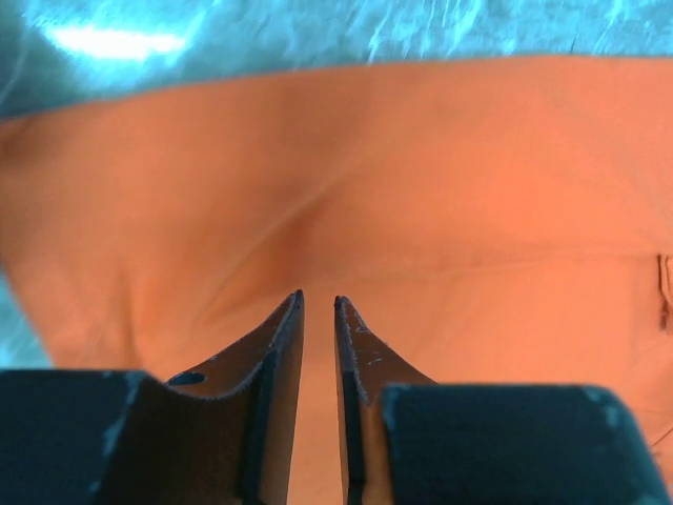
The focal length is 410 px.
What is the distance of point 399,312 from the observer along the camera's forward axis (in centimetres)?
23.2

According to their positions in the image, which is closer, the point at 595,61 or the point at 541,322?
the point at 595,61

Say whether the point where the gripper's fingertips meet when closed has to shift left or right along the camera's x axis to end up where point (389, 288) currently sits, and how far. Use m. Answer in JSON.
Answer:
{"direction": "right", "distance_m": 0.035}

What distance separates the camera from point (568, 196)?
0.233 m

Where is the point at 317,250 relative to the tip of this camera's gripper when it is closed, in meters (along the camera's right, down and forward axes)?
(-0.003, -0.020, 0.051)

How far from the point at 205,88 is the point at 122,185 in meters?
0.051

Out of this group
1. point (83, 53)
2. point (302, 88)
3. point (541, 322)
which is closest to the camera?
point (83, 53)

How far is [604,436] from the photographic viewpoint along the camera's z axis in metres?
0.031

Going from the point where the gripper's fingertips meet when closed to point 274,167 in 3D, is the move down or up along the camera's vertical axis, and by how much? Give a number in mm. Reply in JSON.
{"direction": "up", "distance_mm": 56}

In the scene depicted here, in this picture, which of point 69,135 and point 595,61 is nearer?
point 69,135

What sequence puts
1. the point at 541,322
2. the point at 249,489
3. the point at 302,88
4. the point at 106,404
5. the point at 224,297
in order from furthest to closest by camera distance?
the point at 541,322 > the point at 224,297 > the point at 302,88 > the point at 249,489 > the point at 106,404

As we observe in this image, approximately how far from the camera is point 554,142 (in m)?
0.217

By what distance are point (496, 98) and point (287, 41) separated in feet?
0.343

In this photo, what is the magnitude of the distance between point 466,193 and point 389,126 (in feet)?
0.181

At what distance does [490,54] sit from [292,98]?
9.9 cm

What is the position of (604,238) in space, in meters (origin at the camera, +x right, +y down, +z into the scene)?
(0.172, -0.011, 0.260)

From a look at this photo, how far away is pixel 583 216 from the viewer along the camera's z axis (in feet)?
0.798

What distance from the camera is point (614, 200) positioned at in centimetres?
24.6

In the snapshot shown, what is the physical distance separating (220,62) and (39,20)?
0.197 feet

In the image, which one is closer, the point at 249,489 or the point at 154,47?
the point at 249,489

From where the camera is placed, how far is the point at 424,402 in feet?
0.107

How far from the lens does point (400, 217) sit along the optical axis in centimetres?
20.7

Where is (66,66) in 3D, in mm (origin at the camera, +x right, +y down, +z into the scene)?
(-96, -68, 146)

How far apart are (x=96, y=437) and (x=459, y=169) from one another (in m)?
0.201

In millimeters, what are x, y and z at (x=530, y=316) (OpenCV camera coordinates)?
(128, 40, 268)

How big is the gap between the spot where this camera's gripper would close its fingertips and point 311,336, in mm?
76

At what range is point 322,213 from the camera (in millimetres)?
194
